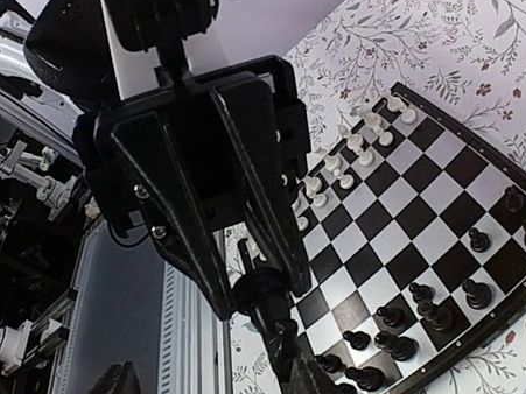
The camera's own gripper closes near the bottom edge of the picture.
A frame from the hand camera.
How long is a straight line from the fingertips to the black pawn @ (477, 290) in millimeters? approx. 236 mm
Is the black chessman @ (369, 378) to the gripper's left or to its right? right
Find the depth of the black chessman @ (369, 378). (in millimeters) approx. 255 mm
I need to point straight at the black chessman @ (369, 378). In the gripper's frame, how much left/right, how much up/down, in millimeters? 121 mm to the right, 158 mm down
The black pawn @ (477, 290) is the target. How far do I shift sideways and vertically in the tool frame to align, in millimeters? 191 mm to the right, 83 mm down
